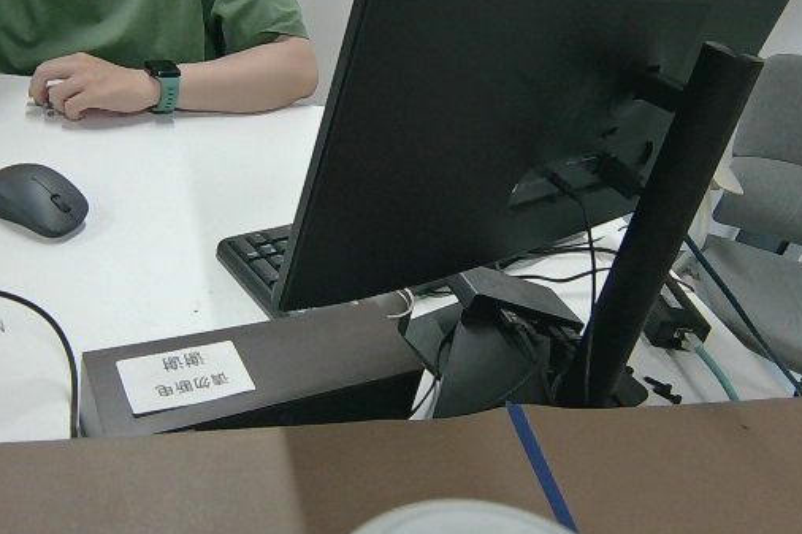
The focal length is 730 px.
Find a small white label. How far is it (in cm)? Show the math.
Position in the image: (210, 373)
Opposite edges: (125, 388), (243, 365)
Apparent size = sqrt((243 - 125)^2 + (388 - 365)^2) = 120 px
Real size ≈ 7.7 cm
Depth = focal length * real size / apparent size = 730 * 7.7 / 120 = 46.8 cm
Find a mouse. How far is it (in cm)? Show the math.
Position in the image: (30, 195)
Opposite edges: (22, 226), (46, 167)
Apparent size = sqrt((46 - 22)^2 + (226 - 167)^2) = 64 px
Real size ≈ 6.3 cm
Depth = focal length * real size / apparent size = 730 * 6.3 / 64 = 71.9 cm
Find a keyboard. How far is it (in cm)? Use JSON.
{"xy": [252, 255], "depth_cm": 69.9}
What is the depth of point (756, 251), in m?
1.714
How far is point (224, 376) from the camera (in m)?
0.489
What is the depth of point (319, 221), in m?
0.427
